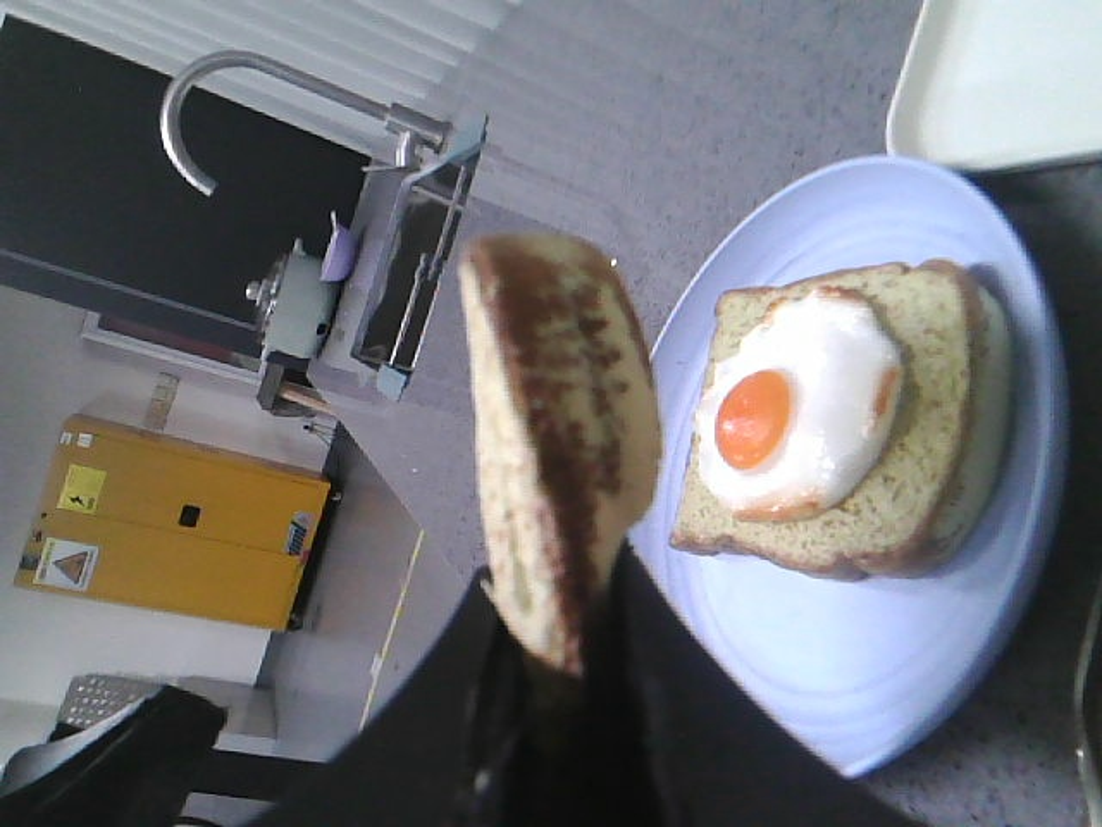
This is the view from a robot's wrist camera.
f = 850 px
The true width of the brown-crusted bread slice located at 569,438 is 2 centimeters.
The longest side of the brown-crusted bread slice located at 569,438 is approximately 5 centimeters.
